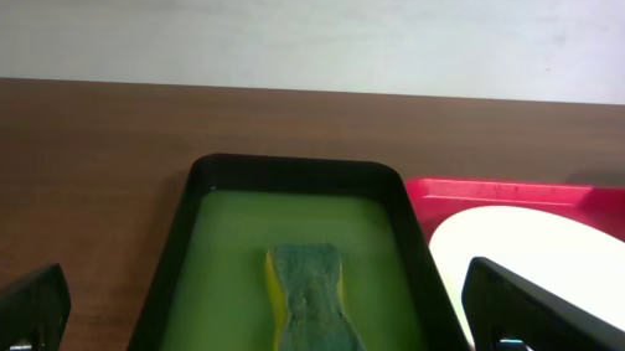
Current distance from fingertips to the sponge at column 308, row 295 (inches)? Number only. 7.1
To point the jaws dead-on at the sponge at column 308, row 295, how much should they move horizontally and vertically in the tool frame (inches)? 1.0 to the right, 5.2 down
